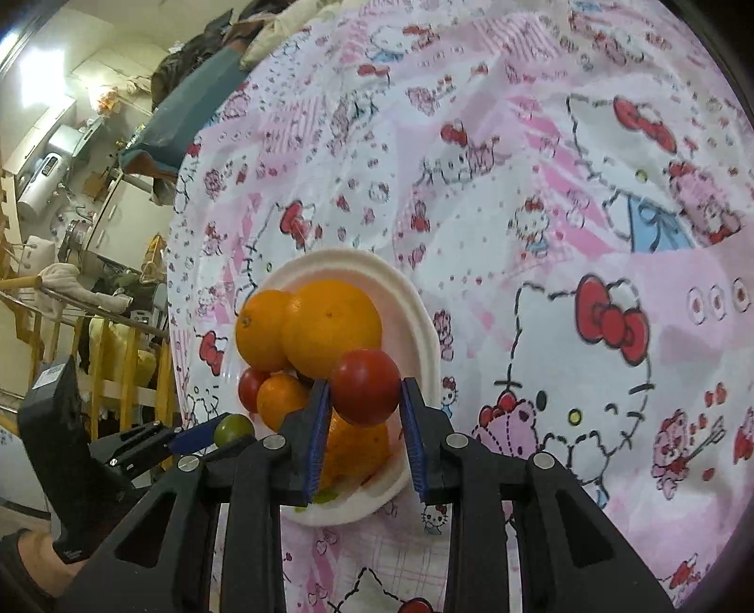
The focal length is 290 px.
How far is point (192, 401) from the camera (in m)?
0.26
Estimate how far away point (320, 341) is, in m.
0.16
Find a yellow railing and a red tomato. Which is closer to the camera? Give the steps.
Yellow railing: pixel (127, 367), depth: about 117.4 cm
Red tomato: pixel (365, 386), depth: about 10.8 cm
Depths: 10.8 < 117.4
Answer: red tomato
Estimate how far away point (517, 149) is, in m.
0.16
